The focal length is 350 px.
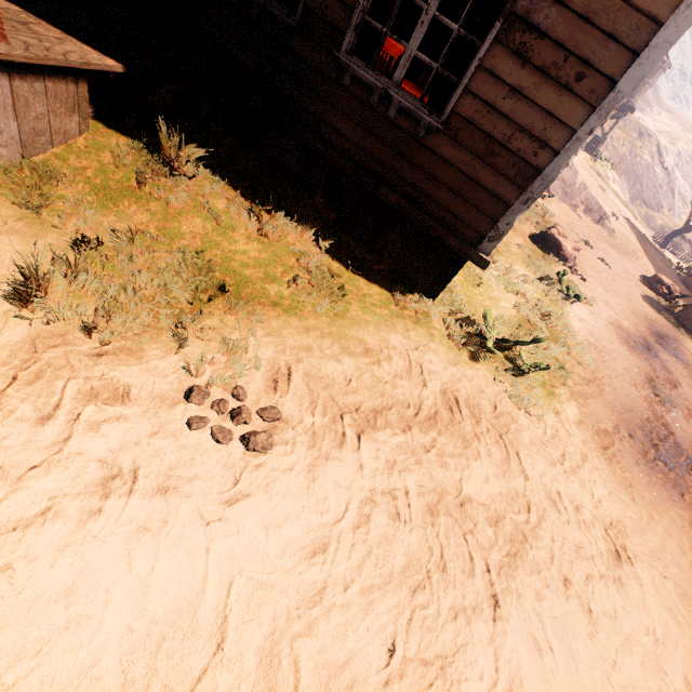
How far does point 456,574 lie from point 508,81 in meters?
4.52

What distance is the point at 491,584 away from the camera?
2.66 meters

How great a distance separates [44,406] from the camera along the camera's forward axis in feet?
6.98

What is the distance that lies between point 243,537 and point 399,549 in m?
1.14

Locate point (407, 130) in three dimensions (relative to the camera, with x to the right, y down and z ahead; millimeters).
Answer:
(712, -2513, 4031)

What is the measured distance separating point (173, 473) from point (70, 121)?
3.55m

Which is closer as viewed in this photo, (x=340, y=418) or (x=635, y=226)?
(x=340, y=418)

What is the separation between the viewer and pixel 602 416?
17.3ft

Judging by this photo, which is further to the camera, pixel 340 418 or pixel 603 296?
pixel 603 296

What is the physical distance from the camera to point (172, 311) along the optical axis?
9.75 feet

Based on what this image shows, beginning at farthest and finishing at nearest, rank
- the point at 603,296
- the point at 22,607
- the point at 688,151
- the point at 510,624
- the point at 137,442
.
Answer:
the point at 688,151 > the point at 603,296 > the point at 510,624 > the point at 137,442 > the point at 22,607

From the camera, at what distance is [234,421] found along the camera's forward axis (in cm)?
256

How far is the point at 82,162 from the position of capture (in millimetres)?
3383

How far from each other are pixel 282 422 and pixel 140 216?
2.51 m

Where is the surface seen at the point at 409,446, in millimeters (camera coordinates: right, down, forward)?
(586, 927, 3207)

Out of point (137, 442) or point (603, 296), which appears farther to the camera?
point (603, 296)

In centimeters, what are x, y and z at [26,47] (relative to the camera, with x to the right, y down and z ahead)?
(-257, -240, 278)

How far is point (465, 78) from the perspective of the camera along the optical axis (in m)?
3.55

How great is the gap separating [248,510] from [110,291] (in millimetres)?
1971

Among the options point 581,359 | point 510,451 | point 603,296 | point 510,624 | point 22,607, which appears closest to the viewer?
point 22,607

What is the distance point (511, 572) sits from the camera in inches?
111

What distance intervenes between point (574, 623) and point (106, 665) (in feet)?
10.7

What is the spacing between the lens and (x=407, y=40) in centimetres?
906
